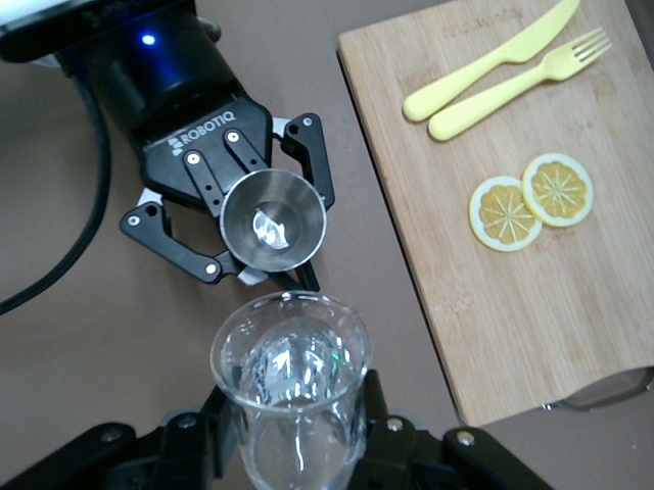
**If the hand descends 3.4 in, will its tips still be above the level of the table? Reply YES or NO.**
YES

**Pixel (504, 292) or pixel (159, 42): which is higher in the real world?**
pixel (159, 42)

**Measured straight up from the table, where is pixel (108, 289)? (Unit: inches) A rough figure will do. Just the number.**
0

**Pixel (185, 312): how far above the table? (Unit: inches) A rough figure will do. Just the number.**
0

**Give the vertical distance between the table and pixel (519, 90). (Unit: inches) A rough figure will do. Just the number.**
1

